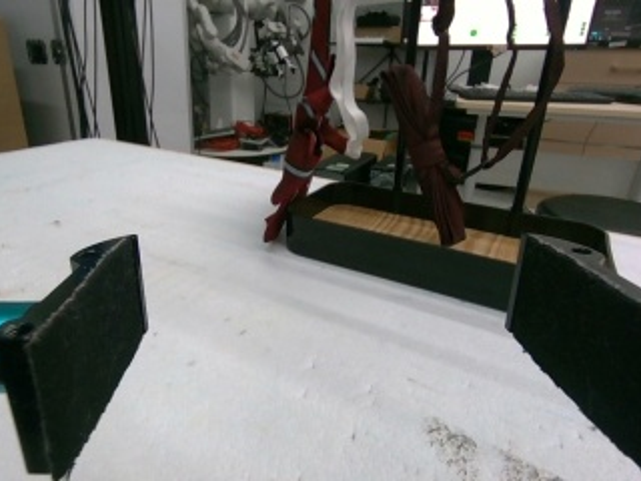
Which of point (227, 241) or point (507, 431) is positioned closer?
point (507, 431)

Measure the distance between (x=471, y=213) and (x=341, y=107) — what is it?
129mm

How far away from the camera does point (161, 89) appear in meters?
2.304

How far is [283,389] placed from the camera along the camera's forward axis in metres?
0.186

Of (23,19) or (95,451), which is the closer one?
(95,451)

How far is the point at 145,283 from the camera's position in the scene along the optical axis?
10.25 inches

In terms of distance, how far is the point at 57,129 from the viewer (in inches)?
77.97

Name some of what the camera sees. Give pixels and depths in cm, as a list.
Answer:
- white strip (347, 69): 29.7 cm

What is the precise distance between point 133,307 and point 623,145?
1.985 m

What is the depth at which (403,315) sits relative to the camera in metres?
0.247

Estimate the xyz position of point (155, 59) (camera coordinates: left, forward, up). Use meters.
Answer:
(0.875, 2.221, 0.961)

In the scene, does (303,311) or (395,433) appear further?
(303,311)

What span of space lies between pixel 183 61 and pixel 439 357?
2558mm

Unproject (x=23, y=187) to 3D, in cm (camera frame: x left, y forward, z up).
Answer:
(30.6, 41.9, 5.5)

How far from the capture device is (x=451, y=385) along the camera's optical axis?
0.197m

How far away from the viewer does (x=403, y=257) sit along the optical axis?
10.71 inches

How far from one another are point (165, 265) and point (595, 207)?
1.213 m

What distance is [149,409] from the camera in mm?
170
